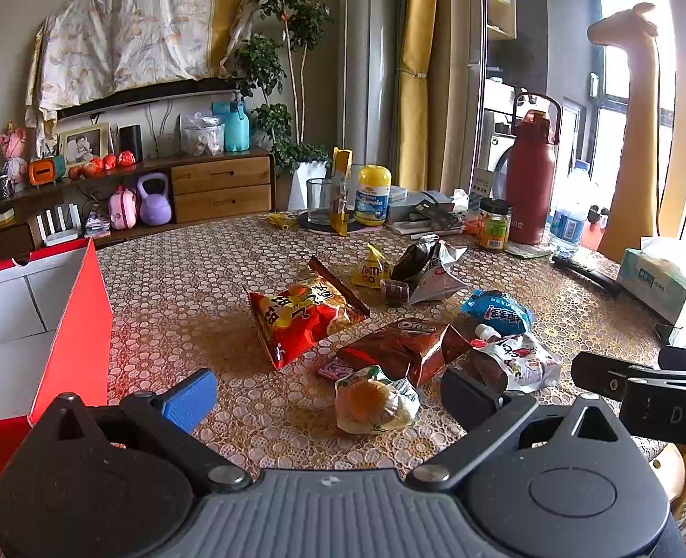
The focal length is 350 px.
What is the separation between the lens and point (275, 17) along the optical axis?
140.8 cm

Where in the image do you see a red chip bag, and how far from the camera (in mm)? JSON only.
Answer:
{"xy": [307, 315], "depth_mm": 314}

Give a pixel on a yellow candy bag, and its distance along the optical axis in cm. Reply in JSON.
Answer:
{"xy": [373, 268], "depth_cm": 44.0}

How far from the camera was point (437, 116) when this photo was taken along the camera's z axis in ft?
5.161

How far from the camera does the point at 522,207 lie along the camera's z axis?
0.595 meters

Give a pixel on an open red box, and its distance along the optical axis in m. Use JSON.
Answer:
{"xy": [71, 331], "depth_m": 0.190}

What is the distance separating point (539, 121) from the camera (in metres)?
0.525

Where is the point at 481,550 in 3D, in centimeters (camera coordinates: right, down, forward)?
(2.2, 4.2, 3.9)

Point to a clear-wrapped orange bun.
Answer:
[373,404]

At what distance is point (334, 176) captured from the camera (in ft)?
1.914

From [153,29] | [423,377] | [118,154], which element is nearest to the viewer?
[423,377]

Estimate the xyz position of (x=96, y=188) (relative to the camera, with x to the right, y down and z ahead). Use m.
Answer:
(-1.288, -0.488, 1.461)

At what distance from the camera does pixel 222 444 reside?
227 millimetres

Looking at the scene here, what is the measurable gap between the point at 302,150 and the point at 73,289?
1616 millimetres

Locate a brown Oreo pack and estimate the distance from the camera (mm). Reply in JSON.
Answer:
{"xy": [403, 347], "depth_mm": 284}

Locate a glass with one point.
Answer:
[319,201]

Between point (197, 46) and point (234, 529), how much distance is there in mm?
1956

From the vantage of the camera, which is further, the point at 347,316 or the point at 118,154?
the point at 118,154

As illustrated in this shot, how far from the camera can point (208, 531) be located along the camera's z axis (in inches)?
1.66

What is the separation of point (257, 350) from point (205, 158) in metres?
1.470

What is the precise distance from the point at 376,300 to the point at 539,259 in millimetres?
354

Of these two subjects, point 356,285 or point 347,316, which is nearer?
point 347,316

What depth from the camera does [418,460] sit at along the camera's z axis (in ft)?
0.734
